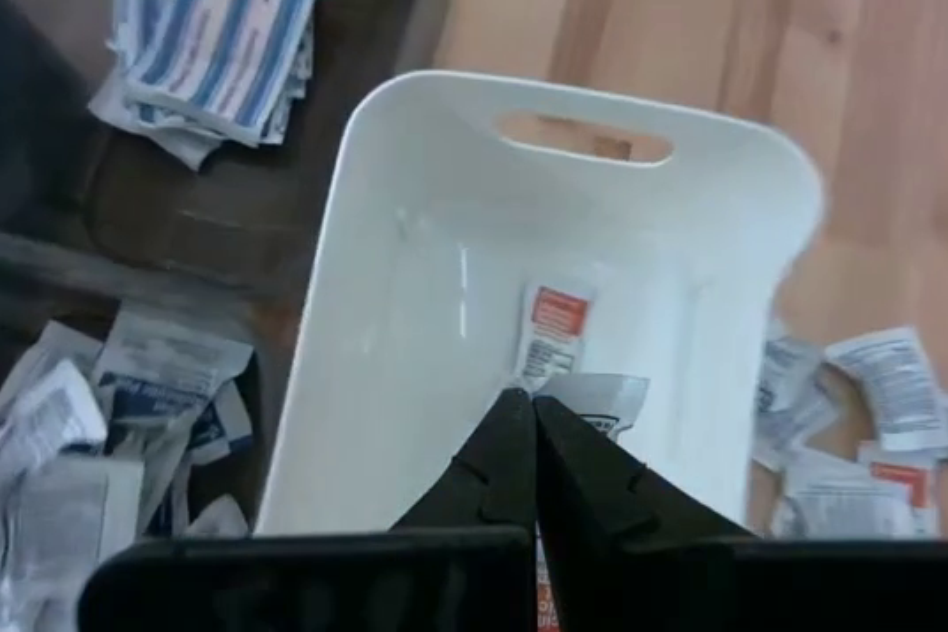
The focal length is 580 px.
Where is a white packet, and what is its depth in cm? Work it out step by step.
Location: (879, 356)
Endpoints: (867, 335), (920, 449)
Size in pixels = sqrt((920 - 867)^2 + (449 - 335)^2) = 126 px
True size: about 4.7 cm
Depth = focal length * true size / size in pixels = 580 * 4.7 / 126 = 21.6 cm
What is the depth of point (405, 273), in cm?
23.5
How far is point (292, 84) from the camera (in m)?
0.234
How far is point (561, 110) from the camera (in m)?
0.168
